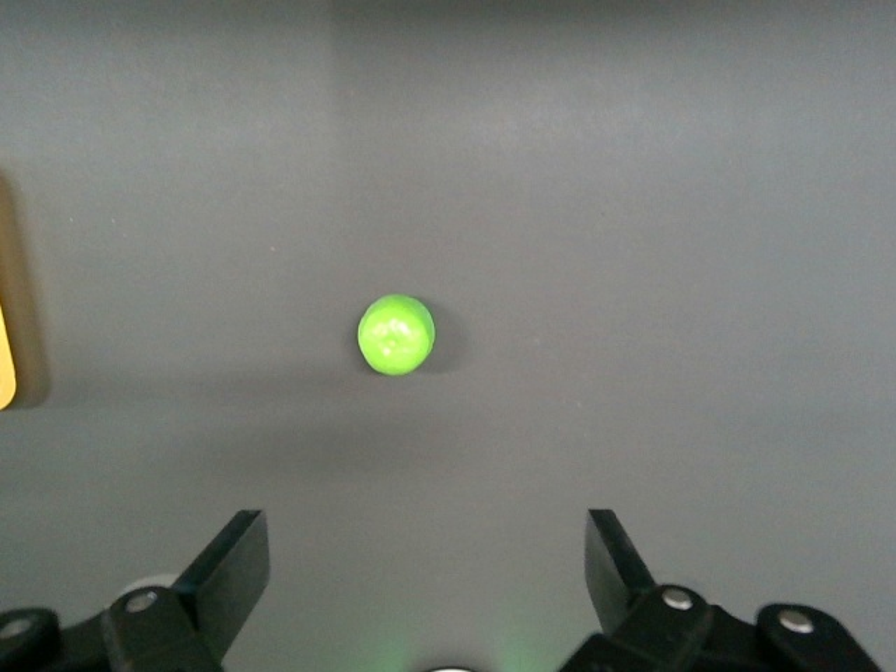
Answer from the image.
**Question:** After mirroring the image top-to-bottom, is the tray at 6,350 on the left or right side?
a) right b) left
**Answer:** b)

**Question:** To tow the tray at 6,350 further from the centre of the photo, which side of it should the rope be tied to, left or right?
a) right b) left
**Answer:** b)

